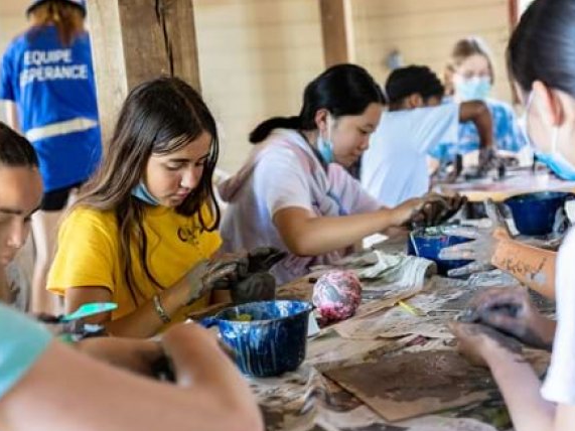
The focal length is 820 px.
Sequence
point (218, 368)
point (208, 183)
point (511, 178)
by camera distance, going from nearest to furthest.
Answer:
point (218, 368) < point (208, 183) < point (511, 178)

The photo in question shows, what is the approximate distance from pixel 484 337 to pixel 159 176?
34.4 inches

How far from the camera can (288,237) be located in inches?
87.3

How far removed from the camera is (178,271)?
195 centimetres

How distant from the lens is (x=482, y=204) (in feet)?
9.40

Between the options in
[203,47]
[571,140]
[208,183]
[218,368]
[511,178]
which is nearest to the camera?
[218,368]

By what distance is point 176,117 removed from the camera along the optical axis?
70.0 inches

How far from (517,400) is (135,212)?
1069 millimetres

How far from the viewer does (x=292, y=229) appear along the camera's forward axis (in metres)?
2.20

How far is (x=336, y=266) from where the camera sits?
2081 mm

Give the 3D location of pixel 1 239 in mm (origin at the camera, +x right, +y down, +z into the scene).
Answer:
(-535, 44, 1546)

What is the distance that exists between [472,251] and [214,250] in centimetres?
67

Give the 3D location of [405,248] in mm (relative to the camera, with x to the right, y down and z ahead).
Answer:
(322, 89, 2249)

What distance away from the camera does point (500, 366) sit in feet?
3.65

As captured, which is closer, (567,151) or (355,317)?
(567,151)

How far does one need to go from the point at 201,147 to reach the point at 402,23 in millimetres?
4011

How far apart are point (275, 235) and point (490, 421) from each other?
1.32 metres

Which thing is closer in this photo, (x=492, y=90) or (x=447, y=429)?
(x=447, y=429)

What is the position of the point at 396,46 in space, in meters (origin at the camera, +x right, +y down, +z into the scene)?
(0.74, -1.14, 5.58)

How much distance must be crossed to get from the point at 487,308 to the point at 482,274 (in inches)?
20.9

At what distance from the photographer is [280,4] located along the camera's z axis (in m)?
5.21

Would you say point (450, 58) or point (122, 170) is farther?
point (450, 58)

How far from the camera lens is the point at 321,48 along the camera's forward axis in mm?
5181
